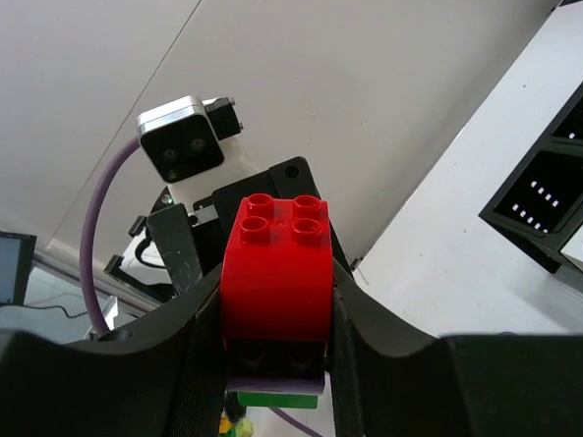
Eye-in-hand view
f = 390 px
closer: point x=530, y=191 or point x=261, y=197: Point x=261, y=197
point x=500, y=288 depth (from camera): 491 millimetres
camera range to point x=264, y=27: 723 millimetres
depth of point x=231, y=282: 110 millimetres
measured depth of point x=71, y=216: 795 millimetres
